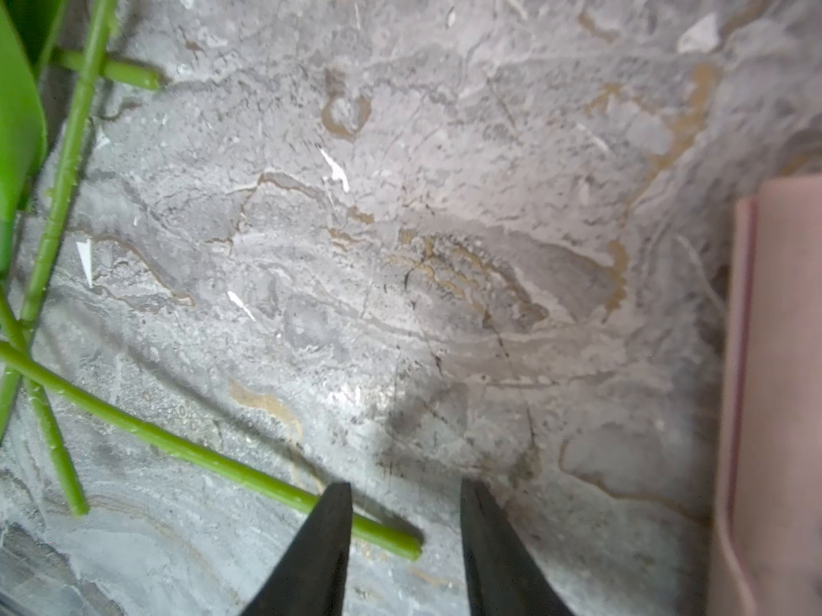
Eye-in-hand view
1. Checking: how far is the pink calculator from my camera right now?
59 mm.
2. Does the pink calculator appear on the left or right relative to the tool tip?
Right.
